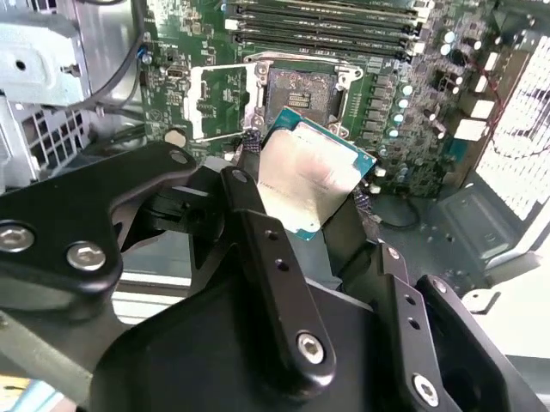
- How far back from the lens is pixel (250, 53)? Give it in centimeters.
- approximately 28.7 cm
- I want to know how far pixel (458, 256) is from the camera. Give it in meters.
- approximately 0.270 m
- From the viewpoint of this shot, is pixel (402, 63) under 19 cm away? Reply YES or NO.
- NO
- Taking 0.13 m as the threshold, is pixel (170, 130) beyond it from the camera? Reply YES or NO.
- YES
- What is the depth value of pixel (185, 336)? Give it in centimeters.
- approximately 6.0 cm
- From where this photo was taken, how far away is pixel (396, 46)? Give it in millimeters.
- approximately 277 mm
